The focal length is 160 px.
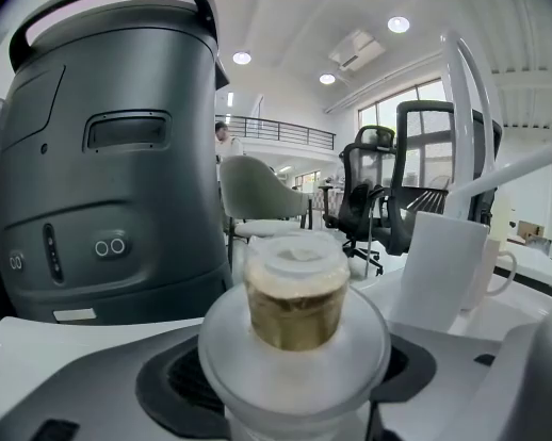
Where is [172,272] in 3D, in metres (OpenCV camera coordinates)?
(-0.159, 0.074, 0.216)

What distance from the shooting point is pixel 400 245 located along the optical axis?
19.97 inches

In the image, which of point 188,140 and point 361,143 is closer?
point 188,140

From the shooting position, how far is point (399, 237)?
0.509 m

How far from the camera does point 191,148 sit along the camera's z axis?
9.12 inches

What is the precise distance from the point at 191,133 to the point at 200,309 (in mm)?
285

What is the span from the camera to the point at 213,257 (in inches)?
10.65

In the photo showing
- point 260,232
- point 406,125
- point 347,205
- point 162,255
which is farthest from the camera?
point 347,205

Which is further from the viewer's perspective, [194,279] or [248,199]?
[248,199]

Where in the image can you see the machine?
(112, 182)

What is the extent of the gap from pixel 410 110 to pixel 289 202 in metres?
0.577

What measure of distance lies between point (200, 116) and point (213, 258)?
24.3cm

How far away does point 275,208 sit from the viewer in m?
0.673

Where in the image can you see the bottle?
(294,335)

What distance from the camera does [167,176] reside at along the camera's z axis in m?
0.208

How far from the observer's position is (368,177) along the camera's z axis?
0.953 meters

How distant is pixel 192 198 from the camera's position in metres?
0.238

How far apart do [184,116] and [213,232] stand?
19.4 centimetres

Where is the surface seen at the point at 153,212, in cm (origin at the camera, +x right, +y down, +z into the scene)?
(-16.9, -1.5, 19.9)
